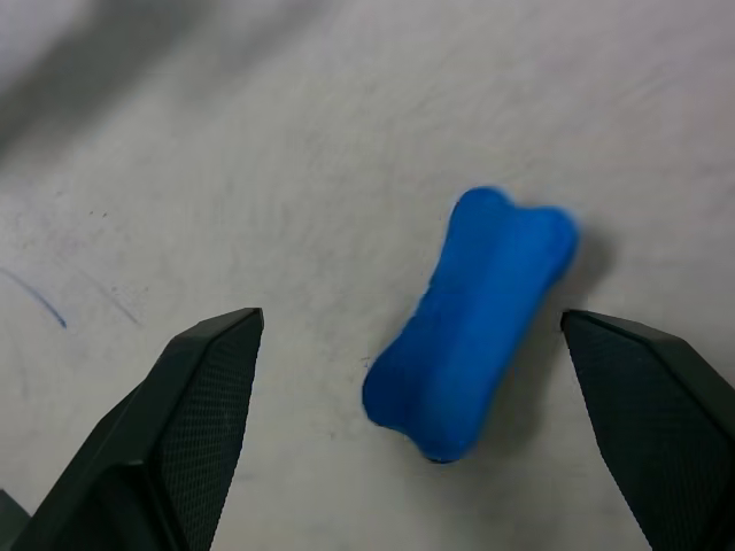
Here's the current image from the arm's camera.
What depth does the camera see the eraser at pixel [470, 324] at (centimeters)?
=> 11.3
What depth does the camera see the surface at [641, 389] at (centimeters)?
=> 7.4
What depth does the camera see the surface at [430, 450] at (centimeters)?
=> 10.6
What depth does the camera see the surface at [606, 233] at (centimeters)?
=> 12.4
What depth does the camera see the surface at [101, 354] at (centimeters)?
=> 17.8
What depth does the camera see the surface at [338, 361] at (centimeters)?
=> 14.5
